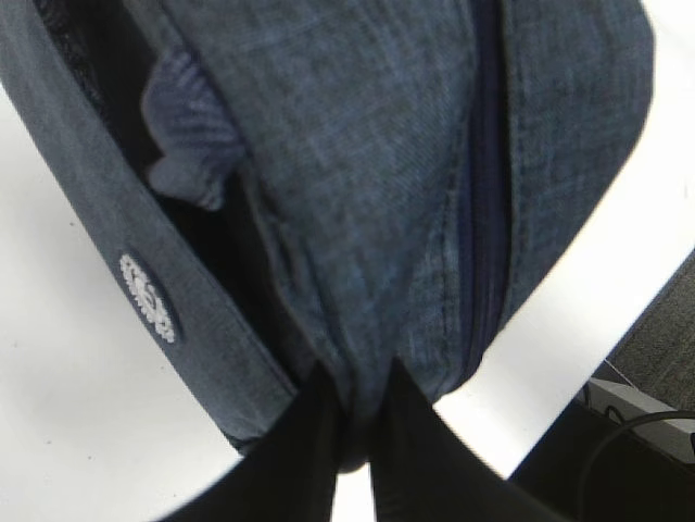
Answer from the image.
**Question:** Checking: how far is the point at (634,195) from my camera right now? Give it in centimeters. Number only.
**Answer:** 31.2

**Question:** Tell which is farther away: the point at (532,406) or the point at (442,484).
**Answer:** point at (532,406)

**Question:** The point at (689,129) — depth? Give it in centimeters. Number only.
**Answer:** 32.1

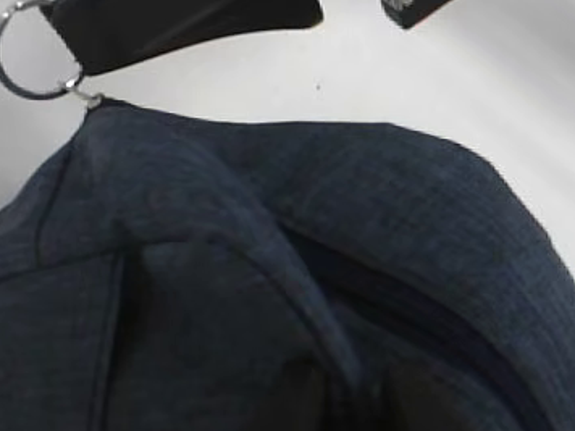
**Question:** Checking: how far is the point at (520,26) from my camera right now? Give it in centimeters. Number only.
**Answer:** 48.5

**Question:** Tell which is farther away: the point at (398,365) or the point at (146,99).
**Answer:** point at (146,99)

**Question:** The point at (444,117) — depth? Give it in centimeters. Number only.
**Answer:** 45.2

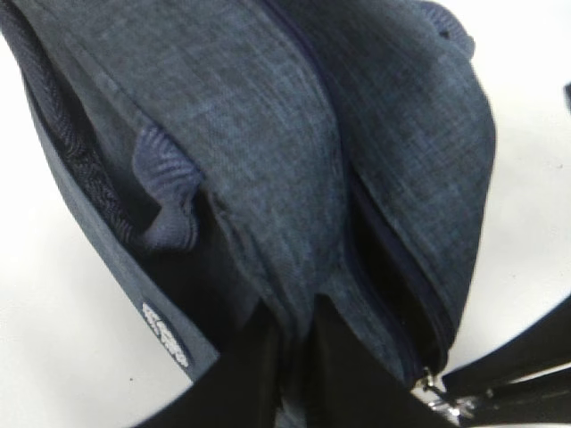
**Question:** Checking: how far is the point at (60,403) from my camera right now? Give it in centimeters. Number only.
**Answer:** 26.9

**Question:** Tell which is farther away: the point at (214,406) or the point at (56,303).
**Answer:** point at (56,303)

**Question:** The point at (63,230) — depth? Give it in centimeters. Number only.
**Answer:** 32.1

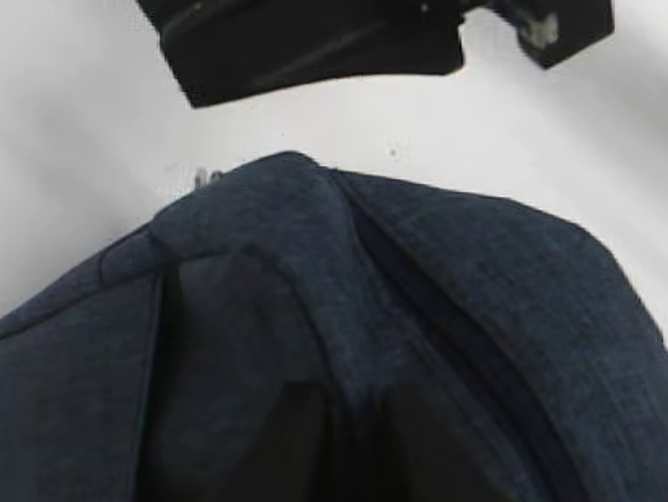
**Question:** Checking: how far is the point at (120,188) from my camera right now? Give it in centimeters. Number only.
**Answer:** 36.9

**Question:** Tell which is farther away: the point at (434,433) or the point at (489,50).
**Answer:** point at (489,50)

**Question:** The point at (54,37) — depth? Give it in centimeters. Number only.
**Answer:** 38.7

